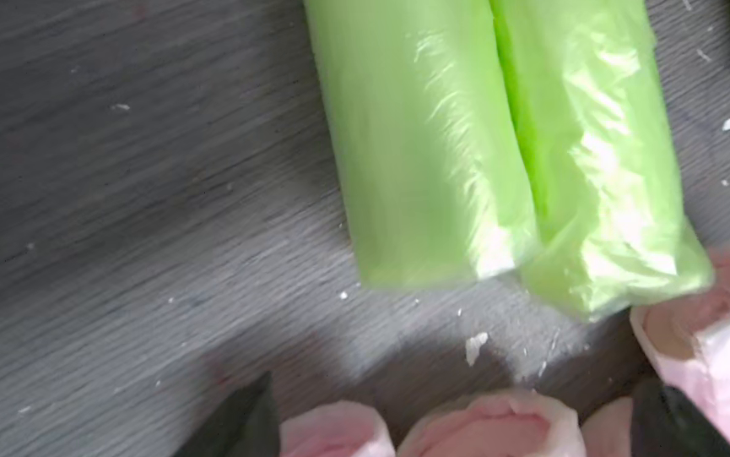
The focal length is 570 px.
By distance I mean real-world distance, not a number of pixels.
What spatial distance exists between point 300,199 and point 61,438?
8.3cm

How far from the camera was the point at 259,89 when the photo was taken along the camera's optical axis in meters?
0.173

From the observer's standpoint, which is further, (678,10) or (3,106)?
(678,10)

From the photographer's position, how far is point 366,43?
0.135 metres

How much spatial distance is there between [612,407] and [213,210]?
15.4 cm

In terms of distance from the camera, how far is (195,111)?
170 millimetres

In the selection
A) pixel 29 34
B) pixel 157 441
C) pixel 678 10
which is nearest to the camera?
pixel 29 34

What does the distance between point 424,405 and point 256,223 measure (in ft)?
0.257

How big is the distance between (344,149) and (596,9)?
77mm

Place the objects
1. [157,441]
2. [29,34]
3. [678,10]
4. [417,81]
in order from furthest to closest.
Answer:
[678,10] → [157,441] → [29,34] → [417,81]

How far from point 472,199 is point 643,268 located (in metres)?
0.058

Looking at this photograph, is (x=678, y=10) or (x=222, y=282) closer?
(x=222, y=282)

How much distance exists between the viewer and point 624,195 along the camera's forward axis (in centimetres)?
15.2

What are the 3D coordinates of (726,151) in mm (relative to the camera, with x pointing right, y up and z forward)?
(151, 29, 217)

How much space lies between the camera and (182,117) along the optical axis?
169mm

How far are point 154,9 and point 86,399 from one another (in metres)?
0.101

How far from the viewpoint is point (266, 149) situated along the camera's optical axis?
0.578ft

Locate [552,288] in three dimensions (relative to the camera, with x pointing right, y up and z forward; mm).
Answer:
(56, -16, 167)

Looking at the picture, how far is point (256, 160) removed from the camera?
0.577 feet

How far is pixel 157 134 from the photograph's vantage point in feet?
0.553

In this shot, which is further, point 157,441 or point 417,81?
point 157,441

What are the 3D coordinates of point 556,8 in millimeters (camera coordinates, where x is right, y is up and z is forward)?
(52, 55, 140)

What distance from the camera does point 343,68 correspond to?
138mm
